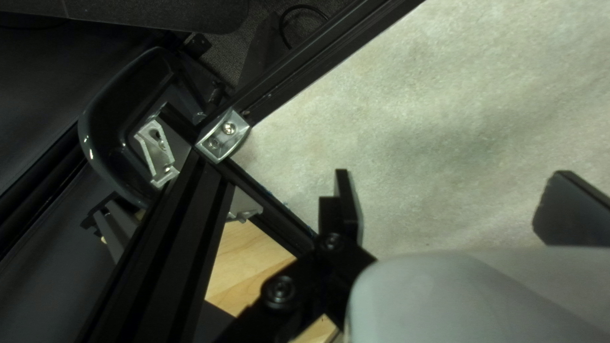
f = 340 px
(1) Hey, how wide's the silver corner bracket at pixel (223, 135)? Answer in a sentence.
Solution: It's about 2.3 cm across.
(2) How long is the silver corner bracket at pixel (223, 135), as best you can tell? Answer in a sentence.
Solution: I'd guess 3.5 cm.
